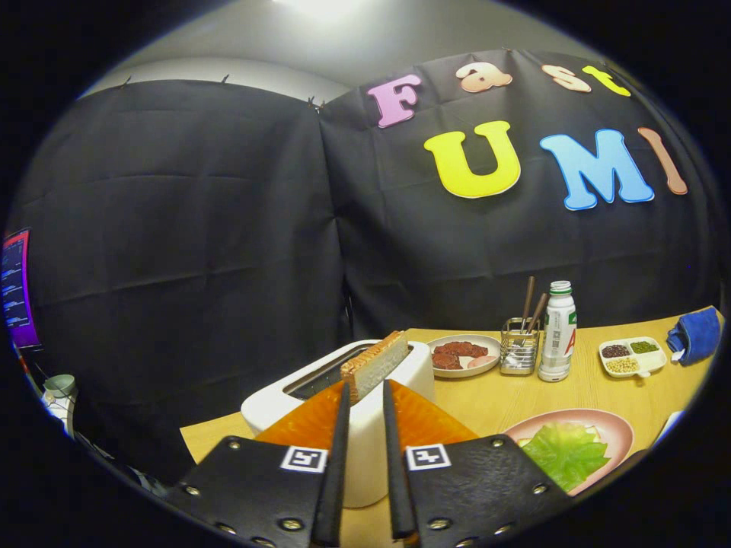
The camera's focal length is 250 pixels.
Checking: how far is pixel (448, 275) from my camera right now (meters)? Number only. 0.737
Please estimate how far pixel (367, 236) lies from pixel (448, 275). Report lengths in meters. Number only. 0.345
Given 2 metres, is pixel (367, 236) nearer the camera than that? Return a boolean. true
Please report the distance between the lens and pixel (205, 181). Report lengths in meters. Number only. 0.586
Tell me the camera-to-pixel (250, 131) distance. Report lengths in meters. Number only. 0.683
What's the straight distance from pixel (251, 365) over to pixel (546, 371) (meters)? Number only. 0.772
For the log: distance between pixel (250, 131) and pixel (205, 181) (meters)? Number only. 0.304
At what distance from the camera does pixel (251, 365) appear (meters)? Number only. 0.658
